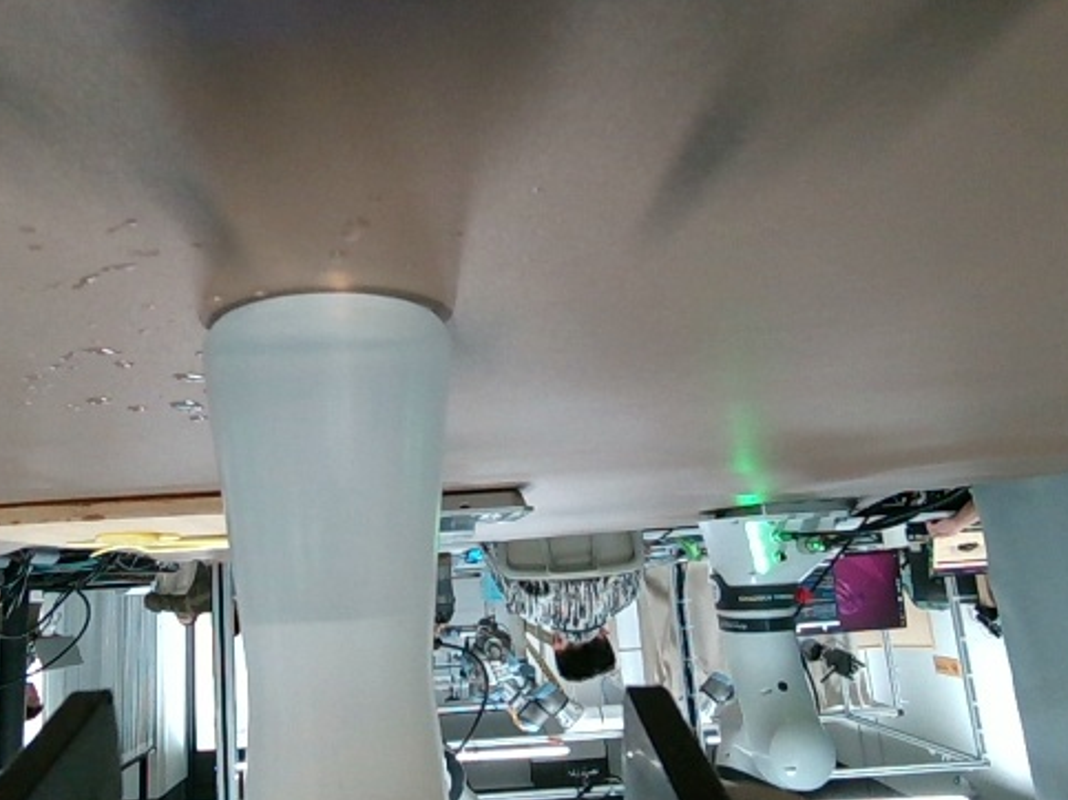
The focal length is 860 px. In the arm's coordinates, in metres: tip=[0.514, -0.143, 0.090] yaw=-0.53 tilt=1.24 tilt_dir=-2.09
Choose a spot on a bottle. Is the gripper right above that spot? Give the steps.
Bottle: pixel (328, 582)
Where the gripper would land: (357, 228)
Gap right in the picture ~ -0.014 m
Gap up in the picture ~ -0.053 m
Picture right, in the arm's axes = (cos(yaw), sin(yaw)) = (cos(-0.53), sin(-0.53)) = (0.863, -0.506)
Picture up, in the arm's axes = (-sin(yaw), cos(yaw)) = (0.506, 0.863)
Move = gap right * picture right + gap up * picture up = -0.014 * (0.863, -0.506) + (-0.053) * (0.506, 0.863) = (-0.039, -0.039) m
New position = tip + move = (0.514, -0.143) + (-0.039, -0.039) = (0.475, -0.182) m
Distance to move = sqrt((-0.039)**2 + (-0.039)**2) = 0.055 m
Lined up (within 0.02 m)? 0.055 >= 0.02, so no
